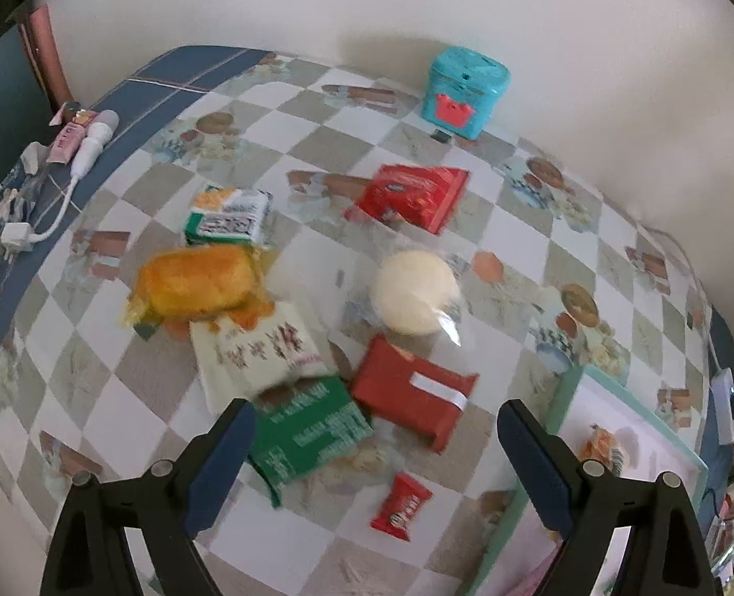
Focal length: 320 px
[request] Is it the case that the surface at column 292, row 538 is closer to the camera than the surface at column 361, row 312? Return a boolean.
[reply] True
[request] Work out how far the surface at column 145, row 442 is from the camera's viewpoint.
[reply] ~166 millimetres.
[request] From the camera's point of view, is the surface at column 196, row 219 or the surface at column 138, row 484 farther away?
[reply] The surface at column 196, row 219.
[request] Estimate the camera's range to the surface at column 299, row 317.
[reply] ~200 millimetres.
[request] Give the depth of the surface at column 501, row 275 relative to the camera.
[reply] ~252 millimetres.
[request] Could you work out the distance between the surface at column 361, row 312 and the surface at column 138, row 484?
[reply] ~182 millimetres.
